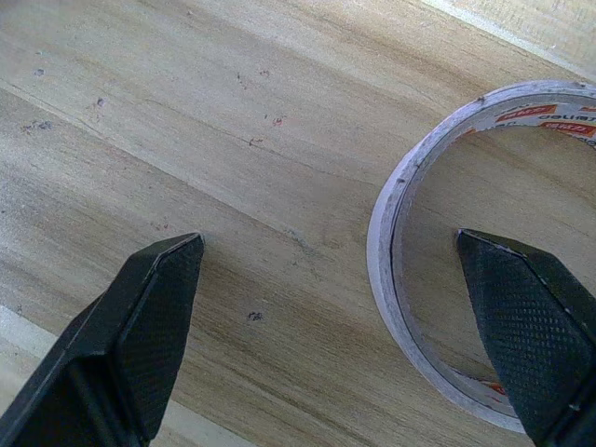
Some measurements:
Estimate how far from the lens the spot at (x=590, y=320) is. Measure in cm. Approx. 6.0 cm.
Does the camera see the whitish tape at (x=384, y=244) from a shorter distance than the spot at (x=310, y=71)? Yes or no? Yes.
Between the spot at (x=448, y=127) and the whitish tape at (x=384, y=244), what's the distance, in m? Approx. 0.034 m.
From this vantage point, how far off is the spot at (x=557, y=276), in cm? Approx. 6.9 cm.
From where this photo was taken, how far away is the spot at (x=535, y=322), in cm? Approx. 6.9 cm.
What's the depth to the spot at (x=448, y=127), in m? Approx. 0.093 m.
